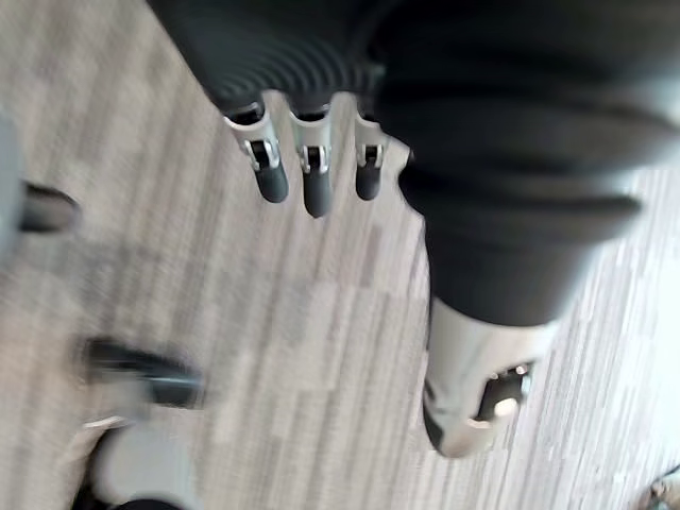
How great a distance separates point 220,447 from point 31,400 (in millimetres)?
322

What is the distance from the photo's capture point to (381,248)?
0.782 m

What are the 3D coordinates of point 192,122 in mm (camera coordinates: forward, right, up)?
(569, -276, 247)

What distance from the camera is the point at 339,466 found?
792mm

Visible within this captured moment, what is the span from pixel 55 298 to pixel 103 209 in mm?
158

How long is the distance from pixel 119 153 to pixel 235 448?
59.2 centimetres

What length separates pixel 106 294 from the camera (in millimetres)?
542

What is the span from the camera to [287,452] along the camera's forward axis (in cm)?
71.9

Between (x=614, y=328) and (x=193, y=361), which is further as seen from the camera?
(x=614, y=328)

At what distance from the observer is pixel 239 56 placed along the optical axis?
0.073 metres

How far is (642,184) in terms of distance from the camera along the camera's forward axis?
4.959 ft

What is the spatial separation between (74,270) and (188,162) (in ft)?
0.829

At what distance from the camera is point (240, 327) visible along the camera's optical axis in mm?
640

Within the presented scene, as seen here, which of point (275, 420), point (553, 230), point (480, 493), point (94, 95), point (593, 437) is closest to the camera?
point (553, 230)

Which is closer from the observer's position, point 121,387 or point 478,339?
point 478,339

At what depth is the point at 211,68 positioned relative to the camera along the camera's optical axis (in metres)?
0.077

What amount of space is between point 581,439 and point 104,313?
184.0cm

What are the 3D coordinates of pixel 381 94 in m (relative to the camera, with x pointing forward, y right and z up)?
(0.065, 0.006, 0.034)

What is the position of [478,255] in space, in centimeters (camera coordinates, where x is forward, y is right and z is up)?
(6.7, 2.7, 0.2)

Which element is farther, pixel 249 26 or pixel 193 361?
pixel 193 361

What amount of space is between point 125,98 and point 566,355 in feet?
5.217

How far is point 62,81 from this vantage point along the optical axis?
1.590 feet

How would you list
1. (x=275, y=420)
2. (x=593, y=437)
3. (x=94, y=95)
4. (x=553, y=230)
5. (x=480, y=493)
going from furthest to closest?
(x=593, y=437), (x=480, y=493), (x=275, y=420), (x=94, y=95), (x=553, y=230)
